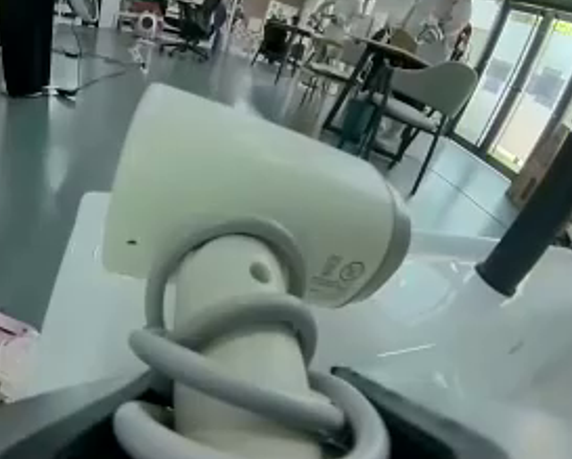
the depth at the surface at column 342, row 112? 239.8 cm
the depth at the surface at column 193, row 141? 9.1 cm
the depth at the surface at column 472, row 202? 234.9 cm
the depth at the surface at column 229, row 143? 9.5 cm
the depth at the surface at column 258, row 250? 9.5 cm
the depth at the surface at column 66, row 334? 11.2 cm
